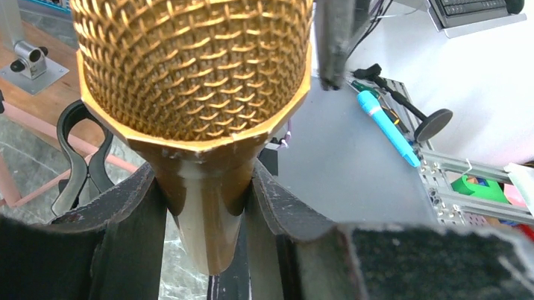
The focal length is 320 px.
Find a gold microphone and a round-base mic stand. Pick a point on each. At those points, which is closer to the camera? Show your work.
Gold microphone: at (192, 10), depth ≈ 5.8 cm
Round-base mic stand: at (435, 121), depth ≈ 82.5 cm
Compare the depths: 5.8 < 82.5
Closer to the camera: gold microphone
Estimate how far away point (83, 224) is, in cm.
7.1
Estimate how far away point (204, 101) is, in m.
0.066
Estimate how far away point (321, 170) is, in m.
0.713
